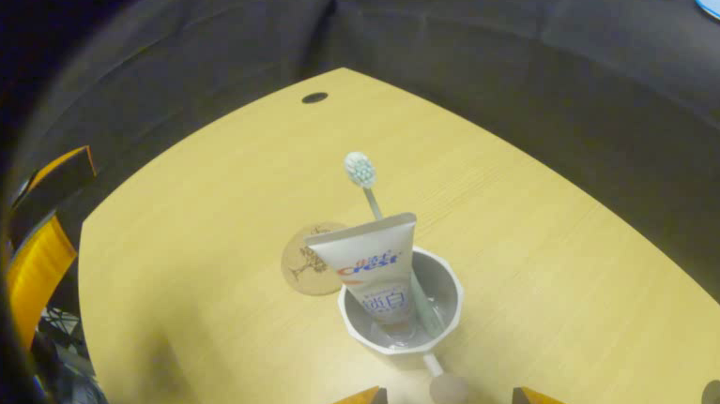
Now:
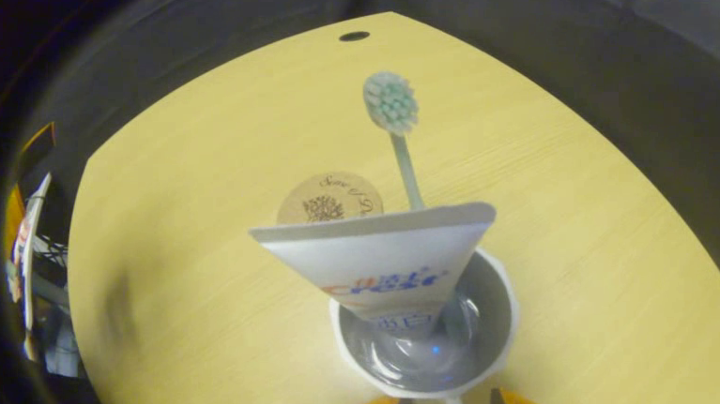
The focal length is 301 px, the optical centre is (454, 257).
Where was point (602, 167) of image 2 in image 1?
[536, 185]
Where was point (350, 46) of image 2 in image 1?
[313, 108]
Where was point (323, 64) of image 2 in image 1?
[292, 127]
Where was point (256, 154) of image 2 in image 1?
[253, 211]
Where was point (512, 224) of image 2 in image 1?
[466, 242]
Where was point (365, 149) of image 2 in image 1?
[342, 200]
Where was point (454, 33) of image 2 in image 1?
[399, 83]
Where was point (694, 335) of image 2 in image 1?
[647, 307]
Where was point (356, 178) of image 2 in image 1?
[339, 223]
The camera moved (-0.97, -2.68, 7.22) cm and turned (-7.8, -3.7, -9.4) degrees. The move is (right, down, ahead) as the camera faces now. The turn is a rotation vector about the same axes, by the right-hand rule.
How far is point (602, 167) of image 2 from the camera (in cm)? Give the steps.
In image 1: (536, 185)
Lens distortion: too large to triangulate
Estimated depth ~ 32.0 cm
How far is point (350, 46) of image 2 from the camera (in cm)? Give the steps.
In image 1: (313, 108)
Lens distortion: too large to triangulate
Estimated depth ~ 37.4 cm
